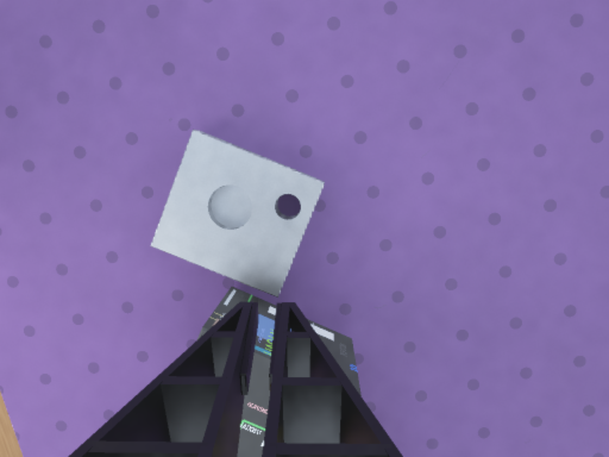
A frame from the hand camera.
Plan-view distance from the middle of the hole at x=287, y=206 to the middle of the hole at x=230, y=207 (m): 0.027 m
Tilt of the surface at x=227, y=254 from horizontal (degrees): 0°
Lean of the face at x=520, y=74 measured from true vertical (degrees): 90°
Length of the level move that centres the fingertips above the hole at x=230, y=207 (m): 0.033 m
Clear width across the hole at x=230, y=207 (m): 0.021 m
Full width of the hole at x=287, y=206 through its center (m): 0.012 m
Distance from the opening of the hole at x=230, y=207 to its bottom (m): 0.007 m
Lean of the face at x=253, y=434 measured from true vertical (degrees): 90°
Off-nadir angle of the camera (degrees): 8°
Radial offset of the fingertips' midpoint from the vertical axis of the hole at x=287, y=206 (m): 0.014 m
